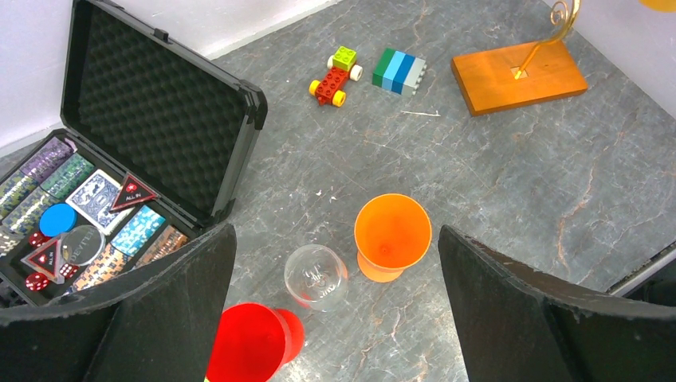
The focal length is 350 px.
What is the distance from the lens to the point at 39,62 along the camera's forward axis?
54.1 cm

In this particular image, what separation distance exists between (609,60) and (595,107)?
11.9cm

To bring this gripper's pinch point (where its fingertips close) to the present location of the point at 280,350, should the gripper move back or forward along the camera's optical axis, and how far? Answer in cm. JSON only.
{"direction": "forward", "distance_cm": 20.7}

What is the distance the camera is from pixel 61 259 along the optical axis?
47.7 cm

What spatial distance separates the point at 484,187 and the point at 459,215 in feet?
0.214

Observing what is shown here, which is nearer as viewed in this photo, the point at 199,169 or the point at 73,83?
the point at 199,169

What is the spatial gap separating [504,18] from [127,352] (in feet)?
2.659

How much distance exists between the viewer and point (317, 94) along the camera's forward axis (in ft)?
1.976

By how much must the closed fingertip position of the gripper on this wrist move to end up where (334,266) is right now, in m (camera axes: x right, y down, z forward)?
(-0.007, 0.057, 0.201)

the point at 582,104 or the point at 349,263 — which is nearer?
the point at 349,263

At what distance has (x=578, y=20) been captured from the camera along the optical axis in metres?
0.674

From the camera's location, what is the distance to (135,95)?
1.661 ft

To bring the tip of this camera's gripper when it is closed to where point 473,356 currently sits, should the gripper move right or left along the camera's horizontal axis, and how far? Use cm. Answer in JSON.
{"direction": "right", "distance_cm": 4.4}

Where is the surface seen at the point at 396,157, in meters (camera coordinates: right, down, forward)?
(0.090, -0.059, 0.583)

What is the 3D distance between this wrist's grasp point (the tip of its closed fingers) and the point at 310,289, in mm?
220

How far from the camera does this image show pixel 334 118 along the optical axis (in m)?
0.612

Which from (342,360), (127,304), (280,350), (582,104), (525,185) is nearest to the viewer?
(127,304)

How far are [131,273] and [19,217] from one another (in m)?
0.572

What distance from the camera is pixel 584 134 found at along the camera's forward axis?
0.590 meters

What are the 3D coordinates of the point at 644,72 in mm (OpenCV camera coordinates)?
(544, -217, 616)

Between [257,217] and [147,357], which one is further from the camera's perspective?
[257,217]

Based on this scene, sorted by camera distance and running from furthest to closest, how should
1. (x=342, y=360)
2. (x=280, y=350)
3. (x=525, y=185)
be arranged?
(x=525, y=185), (x=342, y=360), (x=280, y=350)

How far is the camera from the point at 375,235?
44.7 centimetres

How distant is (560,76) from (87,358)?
738 millimetres

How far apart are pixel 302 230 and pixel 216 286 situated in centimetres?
42.0

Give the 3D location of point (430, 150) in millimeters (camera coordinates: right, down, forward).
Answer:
(148, -70, 586)

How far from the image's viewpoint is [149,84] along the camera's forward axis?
0.489 meters
